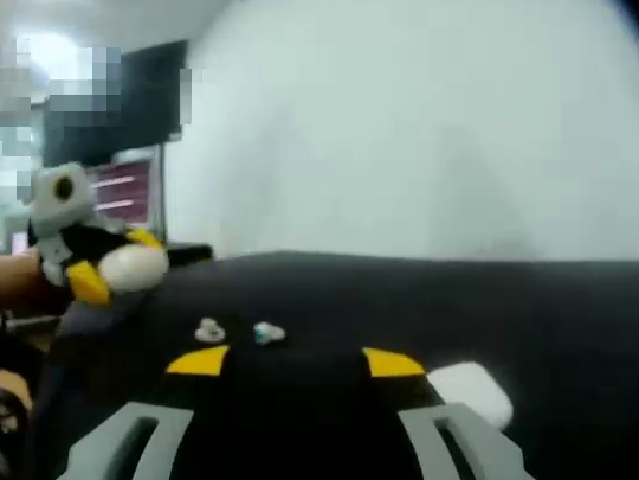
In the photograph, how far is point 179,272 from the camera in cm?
58.2

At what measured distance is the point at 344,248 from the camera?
734 mm

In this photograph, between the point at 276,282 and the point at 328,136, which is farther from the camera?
the point at 328,136

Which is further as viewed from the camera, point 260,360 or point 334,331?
point 334,331

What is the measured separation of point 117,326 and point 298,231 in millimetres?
672

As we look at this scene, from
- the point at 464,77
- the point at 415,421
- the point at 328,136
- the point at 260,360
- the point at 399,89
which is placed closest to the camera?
the point at 415,421

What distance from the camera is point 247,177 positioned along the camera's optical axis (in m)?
1.016

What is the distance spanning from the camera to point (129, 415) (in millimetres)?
42

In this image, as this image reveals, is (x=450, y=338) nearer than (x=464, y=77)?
Yes

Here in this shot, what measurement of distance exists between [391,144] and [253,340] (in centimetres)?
55.3

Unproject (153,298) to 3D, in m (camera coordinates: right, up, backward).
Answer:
(-0.278, -0.100, -0.347)

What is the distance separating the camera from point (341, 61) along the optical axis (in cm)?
62.2

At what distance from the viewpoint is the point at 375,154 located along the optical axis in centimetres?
61.8

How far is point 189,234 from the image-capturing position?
5.152ft

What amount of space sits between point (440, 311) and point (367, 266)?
29.0 cm

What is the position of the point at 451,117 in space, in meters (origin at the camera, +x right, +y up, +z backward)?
(0.307, 0.272, -0.463)

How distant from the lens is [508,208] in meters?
0.414

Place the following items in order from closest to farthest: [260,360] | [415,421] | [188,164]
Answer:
1. [415,421]
2. [260,360]
3. [188,164]

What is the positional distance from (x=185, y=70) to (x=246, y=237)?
2.424 feet

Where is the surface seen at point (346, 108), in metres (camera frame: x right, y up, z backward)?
(0.084, 0.377, -0.649)

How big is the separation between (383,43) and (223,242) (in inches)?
44.81

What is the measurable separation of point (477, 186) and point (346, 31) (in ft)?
1.983

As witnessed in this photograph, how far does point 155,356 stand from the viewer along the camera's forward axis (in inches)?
6.78
